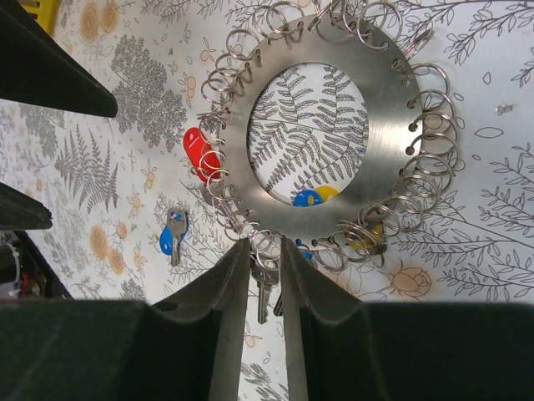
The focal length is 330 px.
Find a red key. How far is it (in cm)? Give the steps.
Pixel: (195, 146)
Endpoints: (189, 129), (211, 174)
Apparent size = sqrt((211 - 189)^2 + (174 - 129)^2) = 50 px
Physical size: about 4.2 cm
Depth = focal length * physical size / apparent size = 330 * 4.2 / 50 = 27.7 cm
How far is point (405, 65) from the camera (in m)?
0.17
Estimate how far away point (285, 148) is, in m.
0.21
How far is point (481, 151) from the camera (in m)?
0.15
